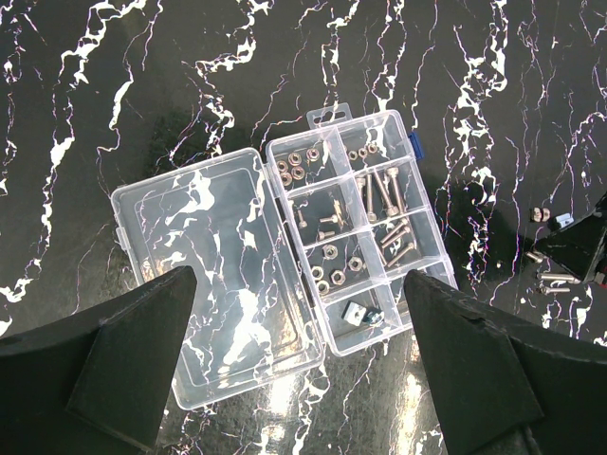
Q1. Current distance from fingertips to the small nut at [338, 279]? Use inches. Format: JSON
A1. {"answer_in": 8.6}

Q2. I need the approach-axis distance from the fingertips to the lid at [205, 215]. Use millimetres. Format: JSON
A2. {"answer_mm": 150}

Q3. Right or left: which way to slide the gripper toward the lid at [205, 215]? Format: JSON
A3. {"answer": "left"}

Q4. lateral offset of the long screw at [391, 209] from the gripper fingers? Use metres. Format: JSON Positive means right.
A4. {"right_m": 0.087}

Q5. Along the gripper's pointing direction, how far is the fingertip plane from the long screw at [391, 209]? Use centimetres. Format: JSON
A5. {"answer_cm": 17.6}

